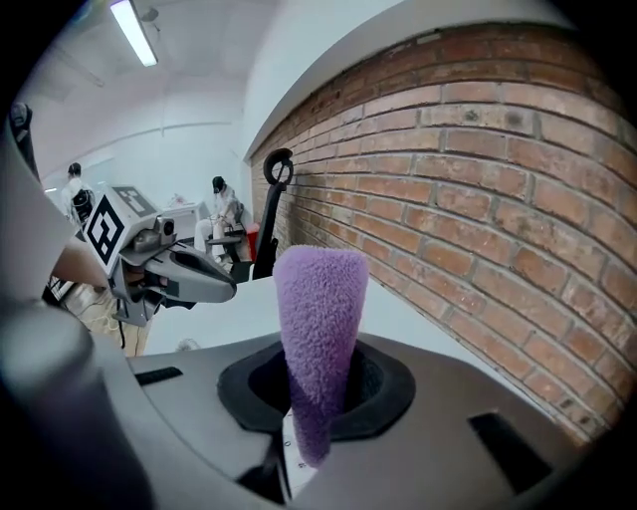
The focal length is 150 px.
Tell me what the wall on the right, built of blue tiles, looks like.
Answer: It's reddish-brown brick, not blue tile.
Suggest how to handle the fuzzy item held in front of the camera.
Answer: Grip it gently by its upper part.
How far is the cloth @ <318, 329> from where the picture was taken in centimetres?
Answer: 5.8 centimetres
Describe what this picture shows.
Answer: A wrist-camera view of a gripper holding a fuzzy purple cloth-like item above a white surface, with a brick wall on the right and people and equipment in a white room on the left.
Tell me the distance between the camera and the spot at <215, 240>. Measure in centimetres.
Answer: 98.6 centimetres
Estimate depth: the spot at <440, 210>. Measure in centimetres.
Answer: 25.9 centimetres
